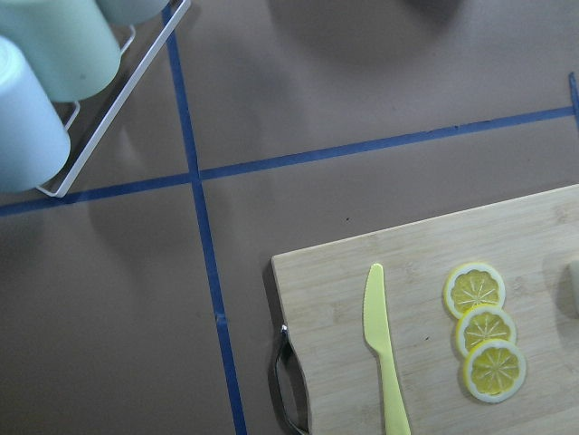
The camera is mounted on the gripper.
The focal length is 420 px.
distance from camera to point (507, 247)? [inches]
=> 16.0 inches
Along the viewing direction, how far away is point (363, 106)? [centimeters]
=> 42.2 centimeters
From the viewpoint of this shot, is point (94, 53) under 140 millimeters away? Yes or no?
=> No
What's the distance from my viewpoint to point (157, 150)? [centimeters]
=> 40.1 centimeters
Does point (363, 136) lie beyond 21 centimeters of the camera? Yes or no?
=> Yes
